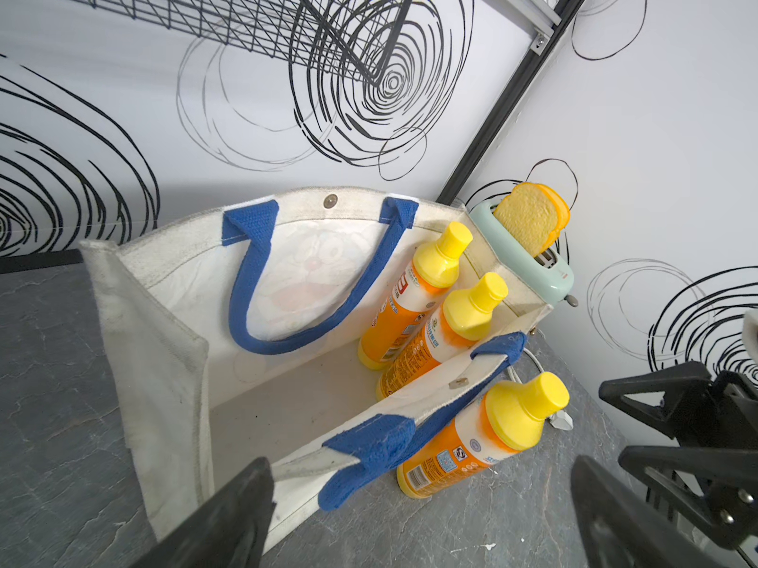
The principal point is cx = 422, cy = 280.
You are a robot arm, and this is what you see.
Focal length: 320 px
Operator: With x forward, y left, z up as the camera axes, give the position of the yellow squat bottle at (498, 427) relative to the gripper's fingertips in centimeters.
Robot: 16.5, -6.3, -5.6
